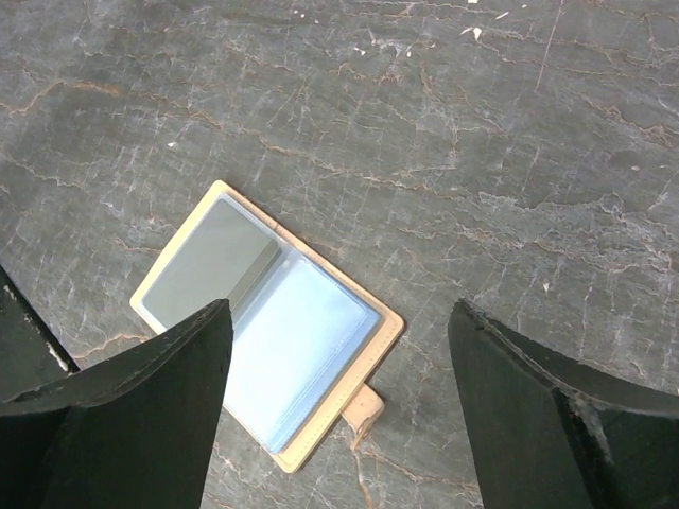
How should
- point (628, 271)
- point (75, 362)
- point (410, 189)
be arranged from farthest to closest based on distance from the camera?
point (75, 362), point (410, 189), point (628, 271)

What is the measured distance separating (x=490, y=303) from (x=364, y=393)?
82 millimetres

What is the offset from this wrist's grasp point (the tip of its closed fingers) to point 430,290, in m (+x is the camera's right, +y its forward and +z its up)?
(0.049, 0.100, -0.002)

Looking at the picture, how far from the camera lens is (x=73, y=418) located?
0.206 feet

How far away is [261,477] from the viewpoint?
25.4cm

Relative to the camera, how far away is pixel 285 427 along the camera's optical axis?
0.816 feet

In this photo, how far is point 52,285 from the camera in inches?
13.46

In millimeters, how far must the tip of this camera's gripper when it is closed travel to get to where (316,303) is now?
113

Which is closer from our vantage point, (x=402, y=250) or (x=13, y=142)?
(x=402, y=250)

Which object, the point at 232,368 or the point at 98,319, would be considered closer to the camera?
the point at 232,368

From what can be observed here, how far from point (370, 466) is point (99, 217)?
0.857 feet

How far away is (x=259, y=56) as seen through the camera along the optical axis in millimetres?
330

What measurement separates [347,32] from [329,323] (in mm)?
197

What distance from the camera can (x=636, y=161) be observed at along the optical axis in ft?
0.756

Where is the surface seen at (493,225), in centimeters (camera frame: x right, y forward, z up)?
(8.3, 24.6, 1.6)

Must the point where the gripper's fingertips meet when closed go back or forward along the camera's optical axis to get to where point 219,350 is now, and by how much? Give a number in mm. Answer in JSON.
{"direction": "back", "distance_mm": 19}

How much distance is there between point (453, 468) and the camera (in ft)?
0.735

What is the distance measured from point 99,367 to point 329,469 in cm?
18.2

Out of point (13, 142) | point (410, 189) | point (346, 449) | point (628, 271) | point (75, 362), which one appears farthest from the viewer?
point (13, 142)

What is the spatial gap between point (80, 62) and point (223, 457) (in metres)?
0.349

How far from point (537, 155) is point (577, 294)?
78 mm

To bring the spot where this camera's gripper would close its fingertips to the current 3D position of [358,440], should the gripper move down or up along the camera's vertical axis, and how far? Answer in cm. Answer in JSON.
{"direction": "down", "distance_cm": 8.1}

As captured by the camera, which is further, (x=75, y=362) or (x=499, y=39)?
(x=75, y=362)

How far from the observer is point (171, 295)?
0.287 meters

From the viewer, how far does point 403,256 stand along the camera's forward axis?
0.259 metres

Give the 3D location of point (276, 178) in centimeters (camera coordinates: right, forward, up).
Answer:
(-4.1, 29.9, 4.9)

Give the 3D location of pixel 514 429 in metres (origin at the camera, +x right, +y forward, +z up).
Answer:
(0.036, 0.092, -0.036)
